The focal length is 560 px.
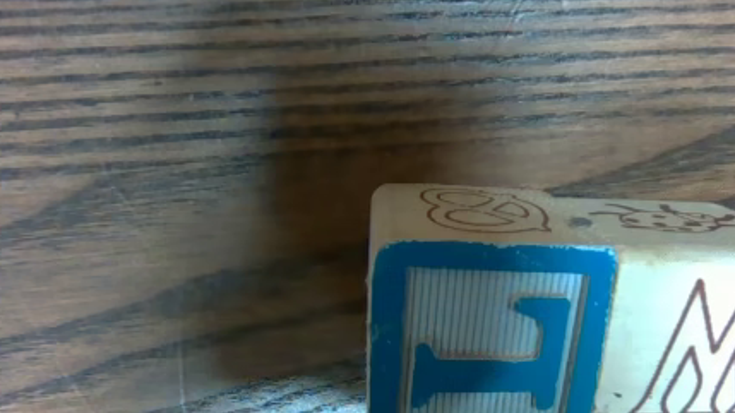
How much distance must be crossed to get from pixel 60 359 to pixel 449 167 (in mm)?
74

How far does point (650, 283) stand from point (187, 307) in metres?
0.074

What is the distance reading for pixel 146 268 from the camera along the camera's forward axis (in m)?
0.097

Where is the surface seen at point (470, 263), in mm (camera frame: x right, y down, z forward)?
(12, 7, 63)

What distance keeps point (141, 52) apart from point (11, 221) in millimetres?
34

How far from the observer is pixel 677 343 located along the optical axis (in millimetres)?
66

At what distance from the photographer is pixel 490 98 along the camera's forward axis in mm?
89

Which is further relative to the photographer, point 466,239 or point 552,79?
point 552,79

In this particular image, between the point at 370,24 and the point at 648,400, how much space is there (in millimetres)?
67

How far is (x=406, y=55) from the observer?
8.8 centimetres

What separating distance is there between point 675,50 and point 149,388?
0.351 ft

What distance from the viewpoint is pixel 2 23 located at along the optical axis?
3.45 inches

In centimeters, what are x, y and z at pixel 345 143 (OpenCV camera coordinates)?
(-0.3, -1.0, 9.1)

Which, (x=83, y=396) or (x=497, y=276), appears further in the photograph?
(x=83, y=396)

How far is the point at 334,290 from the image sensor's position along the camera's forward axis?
0.320 feet

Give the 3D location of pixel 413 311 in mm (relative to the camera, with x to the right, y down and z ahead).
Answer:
(6, 12, 65)

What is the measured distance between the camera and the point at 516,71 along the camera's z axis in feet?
0.288

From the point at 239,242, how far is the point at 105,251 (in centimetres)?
2.1

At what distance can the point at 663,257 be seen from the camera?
2.52 inches

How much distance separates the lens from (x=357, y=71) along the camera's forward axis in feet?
0.290
